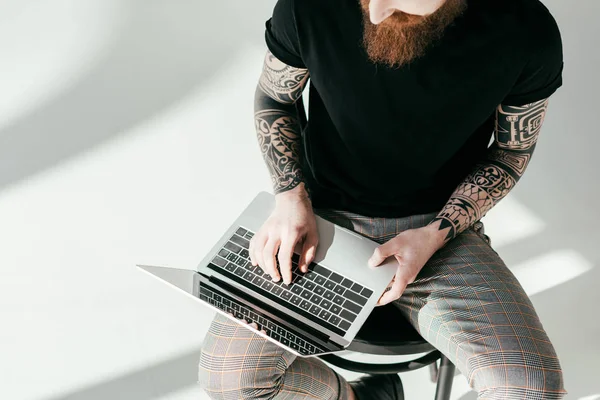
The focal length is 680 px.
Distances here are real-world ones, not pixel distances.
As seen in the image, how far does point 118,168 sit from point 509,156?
141cm

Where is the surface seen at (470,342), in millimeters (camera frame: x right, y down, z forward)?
(324, 271, 1301)

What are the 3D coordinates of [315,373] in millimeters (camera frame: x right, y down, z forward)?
(35, 392, 1544)

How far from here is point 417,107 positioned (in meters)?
1.37

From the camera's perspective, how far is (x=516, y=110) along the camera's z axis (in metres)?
1.38

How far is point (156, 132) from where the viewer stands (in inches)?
98.0

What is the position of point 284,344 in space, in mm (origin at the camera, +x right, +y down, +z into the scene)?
(-29, 268, 1268)

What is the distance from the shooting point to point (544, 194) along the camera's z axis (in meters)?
2.26

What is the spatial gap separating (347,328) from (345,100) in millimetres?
461

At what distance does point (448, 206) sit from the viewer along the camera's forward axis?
1.44m

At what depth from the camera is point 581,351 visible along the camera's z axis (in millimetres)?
1954

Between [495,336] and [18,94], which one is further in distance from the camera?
[18,94]

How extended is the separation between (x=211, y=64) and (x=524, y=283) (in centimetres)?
142

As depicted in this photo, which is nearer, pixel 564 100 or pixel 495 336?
pixel 495 336

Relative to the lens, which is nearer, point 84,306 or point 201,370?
point 201,370

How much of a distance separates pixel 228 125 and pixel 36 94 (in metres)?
0.76

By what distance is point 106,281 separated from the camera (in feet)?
6.86

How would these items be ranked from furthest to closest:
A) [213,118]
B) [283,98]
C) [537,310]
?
[213,118]
[537,310]
[283,98]

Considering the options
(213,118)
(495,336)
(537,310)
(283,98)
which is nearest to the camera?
(495,336)

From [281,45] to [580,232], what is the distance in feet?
4.12

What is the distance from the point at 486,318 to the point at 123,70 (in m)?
1.88

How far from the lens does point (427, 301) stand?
1374mm

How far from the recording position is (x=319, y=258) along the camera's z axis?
55.7 inches
